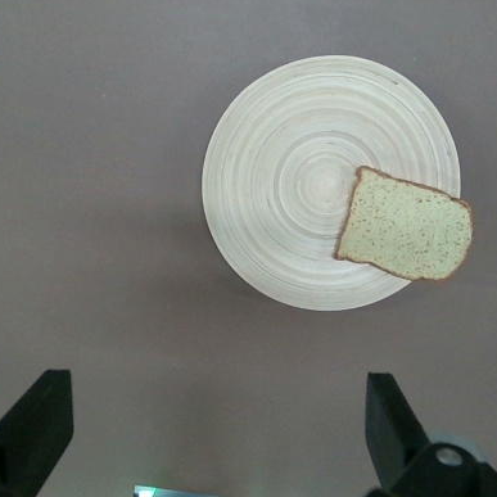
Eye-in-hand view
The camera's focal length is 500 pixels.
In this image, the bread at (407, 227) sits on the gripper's right.
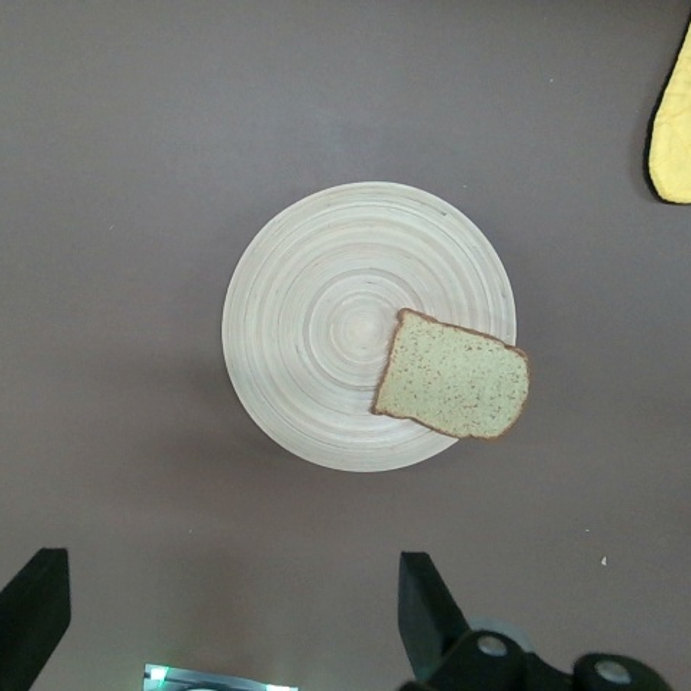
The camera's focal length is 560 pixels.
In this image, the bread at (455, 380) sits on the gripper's right.
